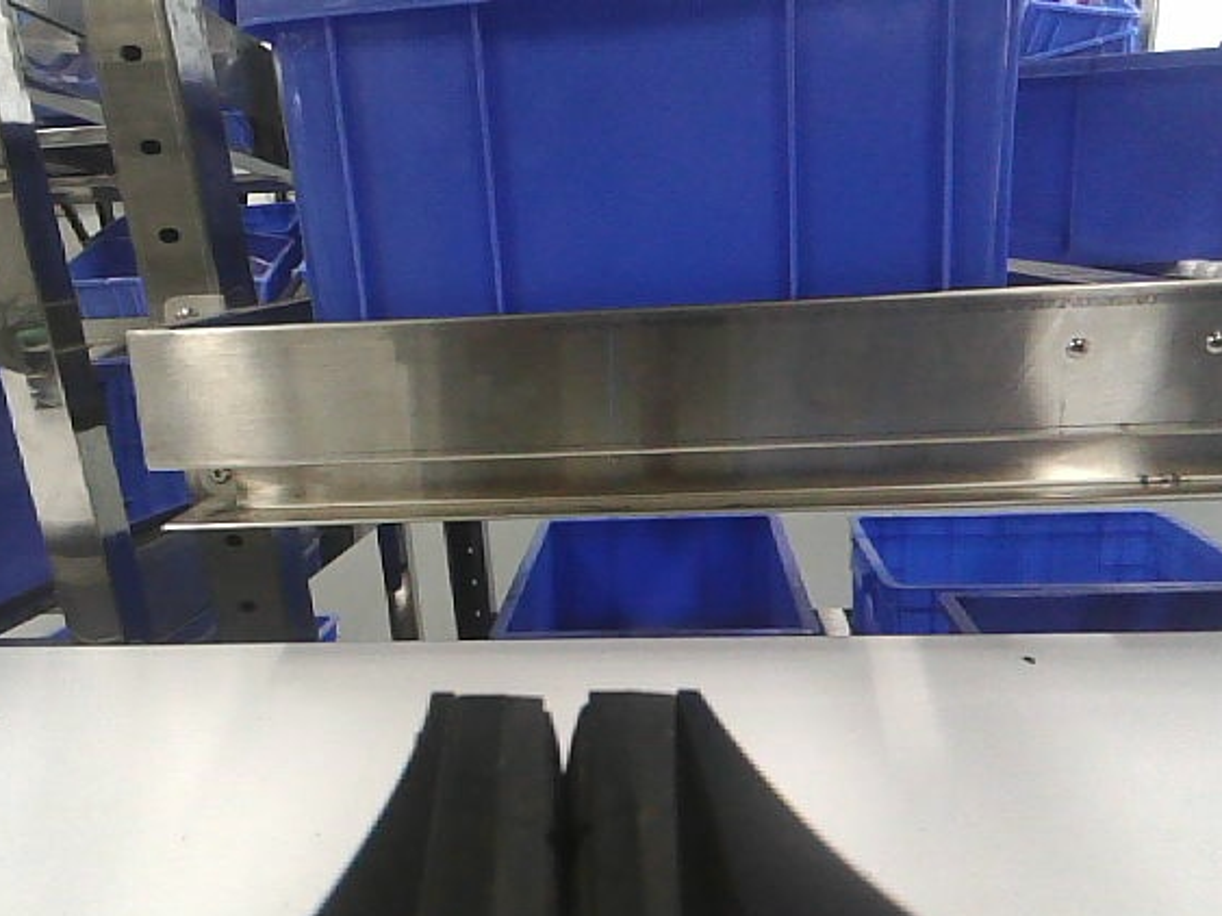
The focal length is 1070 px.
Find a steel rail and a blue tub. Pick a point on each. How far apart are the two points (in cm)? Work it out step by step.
Steel rail: pixel (695, 402), depth ≈ 49.9 cm
Blue tub: pixel (630, 150), depth ≈ 48.8 cm
Offset across the image ≈ 11.7 cm
Depth offset = 49.9 - 48.8 = 1.1 cm
Total distance = sqrt(offset across the image^2 + depth offset^2) = sqrt(11.7^2 + 1.1^2) = 11.8 cm
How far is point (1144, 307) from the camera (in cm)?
46.8
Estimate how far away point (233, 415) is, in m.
0.526
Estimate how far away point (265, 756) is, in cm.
48.7
